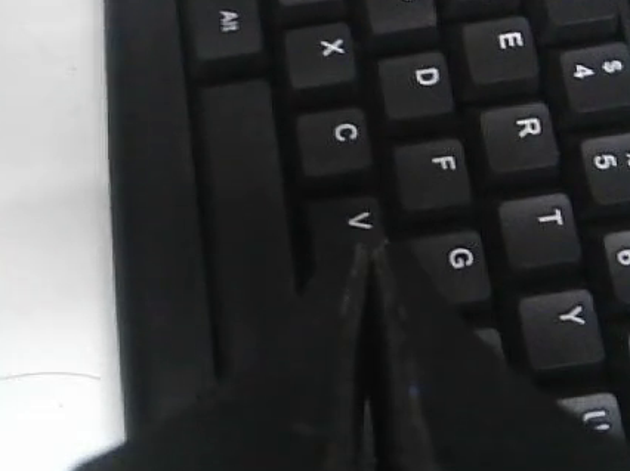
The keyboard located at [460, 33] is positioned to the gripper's right.
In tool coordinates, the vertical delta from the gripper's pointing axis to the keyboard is 3.9 cm up.
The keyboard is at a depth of 15.6 cm.
